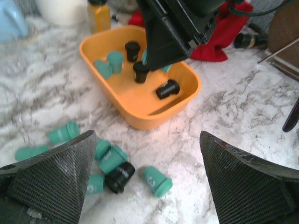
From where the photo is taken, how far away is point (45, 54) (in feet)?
1.43

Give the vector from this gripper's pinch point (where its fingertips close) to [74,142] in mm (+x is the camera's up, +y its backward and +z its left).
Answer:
(-1, 37, 40)

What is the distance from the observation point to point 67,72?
1.349ft

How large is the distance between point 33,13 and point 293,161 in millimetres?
764

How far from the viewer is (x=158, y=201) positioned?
280 mm

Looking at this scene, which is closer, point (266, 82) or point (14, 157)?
point (14, 157)

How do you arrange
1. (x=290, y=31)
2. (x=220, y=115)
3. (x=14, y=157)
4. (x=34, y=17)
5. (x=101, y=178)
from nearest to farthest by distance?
(x=101, y=178)
(x=14, y=157)
(x=220, y=115)
(x=290, y=31)
(x=34, y=17)

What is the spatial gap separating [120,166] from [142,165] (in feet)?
0.14

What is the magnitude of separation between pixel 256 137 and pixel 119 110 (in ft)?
0.92

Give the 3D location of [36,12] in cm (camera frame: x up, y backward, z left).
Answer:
(30.2, -54.4, 34.1)

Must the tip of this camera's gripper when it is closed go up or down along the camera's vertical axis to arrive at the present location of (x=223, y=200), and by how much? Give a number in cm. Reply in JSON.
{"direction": "down", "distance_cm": 3.1}

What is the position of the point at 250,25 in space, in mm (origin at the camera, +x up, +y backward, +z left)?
(294, -612, -342)

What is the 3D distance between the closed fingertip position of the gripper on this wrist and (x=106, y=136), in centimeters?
19.8

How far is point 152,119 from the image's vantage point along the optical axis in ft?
0.94

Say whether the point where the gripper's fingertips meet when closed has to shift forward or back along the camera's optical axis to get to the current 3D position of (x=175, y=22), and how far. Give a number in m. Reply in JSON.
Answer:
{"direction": "forward", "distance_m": 0.045}

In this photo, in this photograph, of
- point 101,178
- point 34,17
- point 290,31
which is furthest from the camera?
point 34,17

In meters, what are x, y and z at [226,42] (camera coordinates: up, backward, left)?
(0.177, -0.460, -0.196)

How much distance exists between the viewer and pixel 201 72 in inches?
17.98

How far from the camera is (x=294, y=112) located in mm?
412

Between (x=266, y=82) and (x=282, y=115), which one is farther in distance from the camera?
(x=266, y=82)

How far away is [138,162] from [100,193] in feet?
0.25

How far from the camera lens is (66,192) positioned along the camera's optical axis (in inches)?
3.84

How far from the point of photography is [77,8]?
1.568ft

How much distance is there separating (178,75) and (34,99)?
11.67 inches

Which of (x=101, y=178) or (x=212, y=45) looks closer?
(x=101, y=178)

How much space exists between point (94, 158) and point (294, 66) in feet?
1.69

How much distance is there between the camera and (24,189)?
0.213 feet
